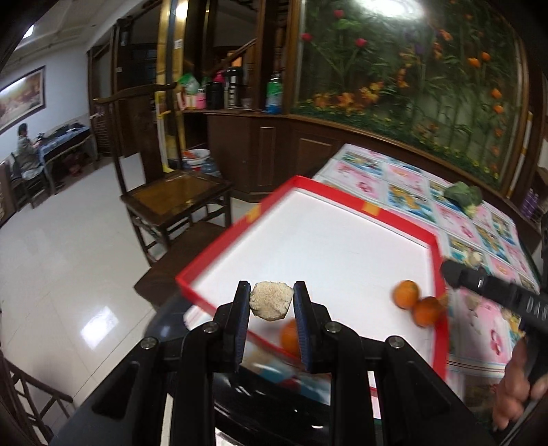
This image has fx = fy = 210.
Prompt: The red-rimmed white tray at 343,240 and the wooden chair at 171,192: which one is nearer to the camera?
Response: red-rimmed white tray

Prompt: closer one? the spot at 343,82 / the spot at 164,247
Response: spot at 164,247

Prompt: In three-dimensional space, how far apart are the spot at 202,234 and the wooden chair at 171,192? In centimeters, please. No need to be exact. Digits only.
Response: 35

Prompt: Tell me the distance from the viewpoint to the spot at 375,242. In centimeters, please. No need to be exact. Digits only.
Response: 27

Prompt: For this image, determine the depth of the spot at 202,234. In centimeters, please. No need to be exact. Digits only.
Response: 67

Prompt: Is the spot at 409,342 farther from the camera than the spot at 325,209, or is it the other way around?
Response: spot at 325,209

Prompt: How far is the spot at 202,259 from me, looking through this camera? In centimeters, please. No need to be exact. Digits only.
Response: 19

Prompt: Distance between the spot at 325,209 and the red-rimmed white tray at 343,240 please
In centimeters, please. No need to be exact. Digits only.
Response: 7

